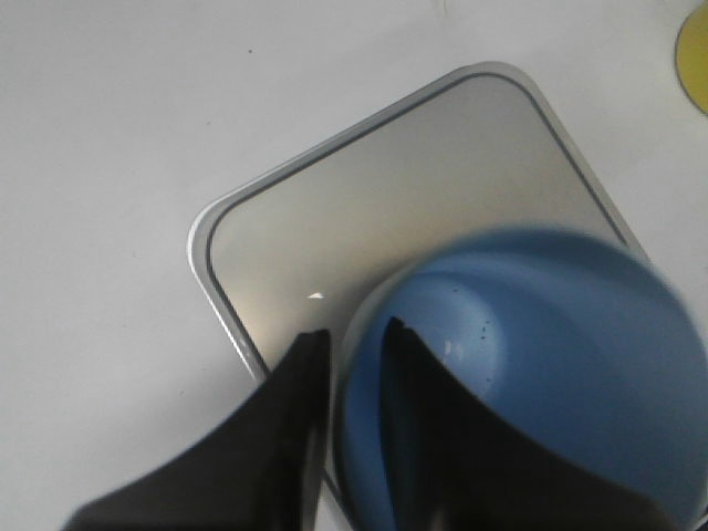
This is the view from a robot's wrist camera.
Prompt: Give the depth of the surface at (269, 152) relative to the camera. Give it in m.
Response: 0.227 metres.

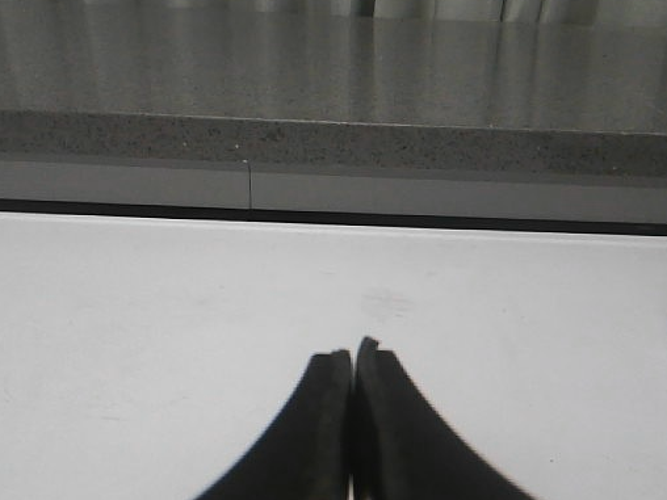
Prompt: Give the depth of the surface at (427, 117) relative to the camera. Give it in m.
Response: 0.559 metres.

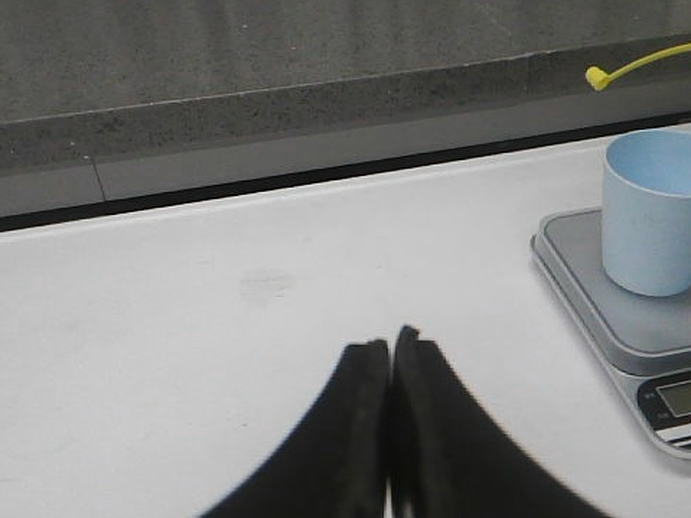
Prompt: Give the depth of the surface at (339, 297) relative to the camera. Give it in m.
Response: 0.513 metres.

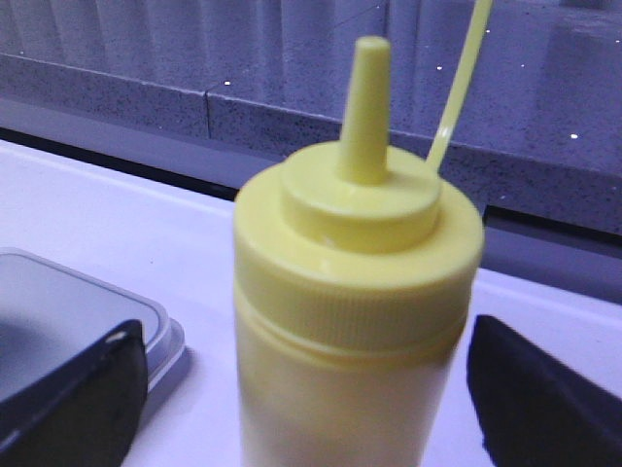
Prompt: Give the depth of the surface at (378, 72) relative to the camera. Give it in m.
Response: 0.095 metres.

